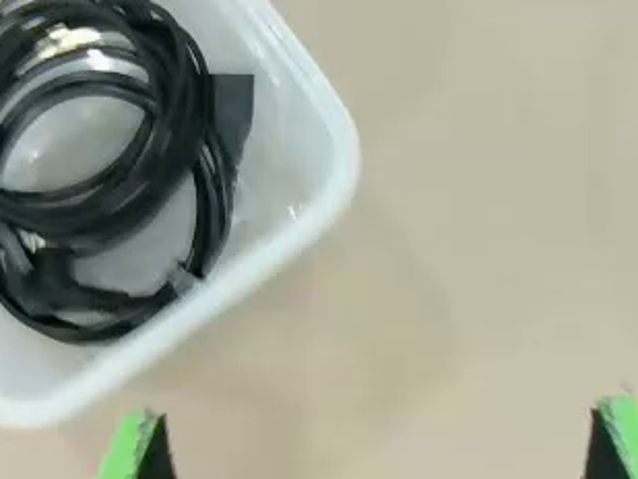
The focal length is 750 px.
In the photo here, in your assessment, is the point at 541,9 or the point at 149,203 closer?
the point at 149,203

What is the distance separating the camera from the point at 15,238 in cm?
36.3

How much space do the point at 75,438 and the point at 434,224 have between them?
0.24 meters

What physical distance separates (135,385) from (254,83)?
178 millimetres

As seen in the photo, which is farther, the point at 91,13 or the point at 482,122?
the point at 482,122

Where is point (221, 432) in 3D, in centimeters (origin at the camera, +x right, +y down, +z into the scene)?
(-5.4, 10.6, 40.1)

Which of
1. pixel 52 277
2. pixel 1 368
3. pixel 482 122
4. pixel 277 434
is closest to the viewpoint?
pixel 1 368

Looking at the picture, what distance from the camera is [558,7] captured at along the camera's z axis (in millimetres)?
445

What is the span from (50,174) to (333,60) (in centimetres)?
18.1

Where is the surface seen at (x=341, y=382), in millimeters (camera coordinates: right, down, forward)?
(12, 78, 405)

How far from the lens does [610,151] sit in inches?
16.82

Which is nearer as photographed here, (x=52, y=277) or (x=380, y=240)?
(x=52, y=277)

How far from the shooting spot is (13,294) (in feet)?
1.22

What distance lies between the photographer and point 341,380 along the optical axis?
1.330ft

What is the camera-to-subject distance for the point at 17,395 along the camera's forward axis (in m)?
0.31

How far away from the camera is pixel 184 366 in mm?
408

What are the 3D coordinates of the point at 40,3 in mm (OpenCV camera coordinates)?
(-162, -134, 396)

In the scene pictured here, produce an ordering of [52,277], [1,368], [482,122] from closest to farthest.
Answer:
[1,368] → [52,277] → [482,122]

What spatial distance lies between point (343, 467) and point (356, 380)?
1.91 inches

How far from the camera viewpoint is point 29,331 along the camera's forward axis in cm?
38.8

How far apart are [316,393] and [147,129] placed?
169 millimetres

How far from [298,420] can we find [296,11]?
0.24 meters

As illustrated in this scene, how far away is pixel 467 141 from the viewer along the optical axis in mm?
429
